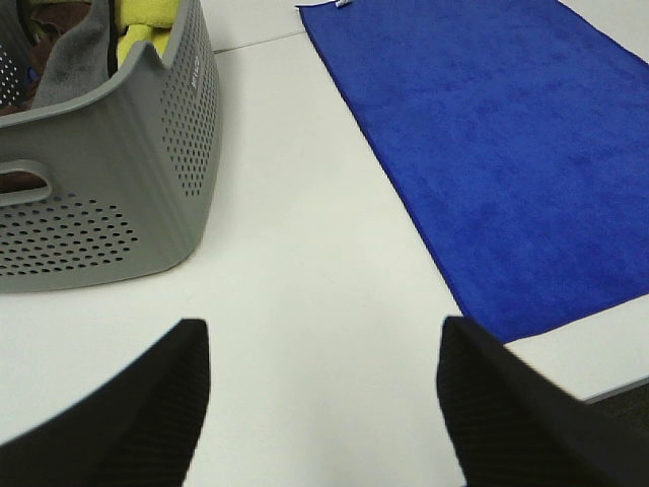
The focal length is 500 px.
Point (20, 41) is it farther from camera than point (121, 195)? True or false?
true
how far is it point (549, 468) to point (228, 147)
about 52.8 cm
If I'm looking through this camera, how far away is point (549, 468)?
about 6.9 cm
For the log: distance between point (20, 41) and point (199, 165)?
about 29.0 cm
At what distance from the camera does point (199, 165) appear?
about 47.5 cm
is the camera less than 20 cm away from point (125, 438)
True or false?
true
